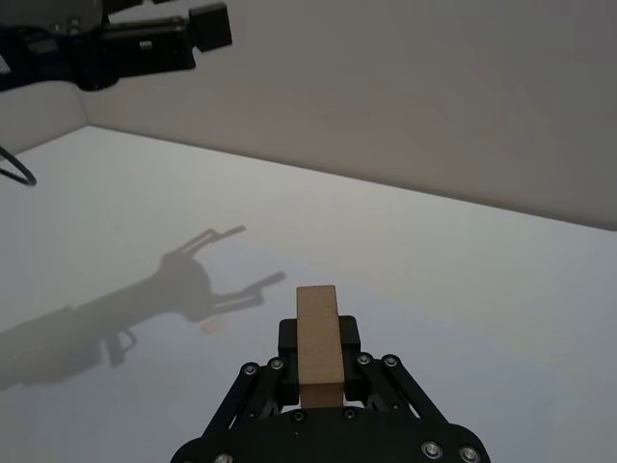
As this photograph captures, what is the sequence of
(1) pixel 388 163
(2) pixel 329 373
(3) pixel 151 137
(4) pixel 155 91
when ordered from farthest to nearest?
(3) pixel 151 137, (4) pixel 155 91, (1) pixel 388 163, (2) pixel 329 373

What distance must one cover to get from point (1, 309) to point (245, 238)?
224mm

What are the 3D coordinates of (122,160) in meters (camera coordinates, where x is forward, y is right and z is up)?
(0.570, -0.284, 0.107)

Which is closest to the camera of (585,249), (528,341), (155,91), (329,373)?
(329,373)

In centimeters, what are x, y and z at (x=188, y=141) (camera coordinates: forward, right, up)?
(59.6, -19.2, 14.2)

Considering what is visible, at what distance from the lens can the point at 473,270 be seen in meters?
0.32

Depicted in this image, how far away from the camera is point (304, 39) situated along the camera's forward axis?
1.321 feet

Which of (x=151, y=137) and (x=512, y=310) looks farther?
(x=151, y=137)

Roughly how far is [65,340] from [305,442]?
11.13 inches

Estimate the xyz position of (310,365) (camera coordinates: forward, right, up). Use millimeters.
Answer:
(145, 0, -51)

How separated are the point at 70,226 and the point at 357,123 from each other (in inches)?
13.68

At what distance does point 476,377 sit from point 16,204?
0.56 meters

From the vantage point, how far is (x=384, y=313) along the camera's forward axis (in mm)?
293

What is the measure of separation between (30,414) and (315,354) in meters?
0.23

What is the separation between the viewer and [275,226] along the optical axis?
0.40 metres

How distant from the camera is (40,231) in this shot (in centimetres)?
42.9

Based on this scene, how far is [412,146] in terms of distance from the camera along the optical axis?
1.330 ft

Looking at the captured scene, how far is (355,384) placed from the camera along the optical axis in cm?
14.1

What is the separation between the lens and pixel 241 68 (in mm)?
466

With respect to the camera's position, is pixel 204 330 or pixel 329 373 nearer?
pixel 329 373

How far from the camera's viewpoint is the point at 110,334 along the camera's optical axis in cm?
30.1

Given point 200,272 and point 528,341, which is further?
point 200,272

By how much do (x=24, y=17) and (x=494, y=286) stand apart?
1.110 ft
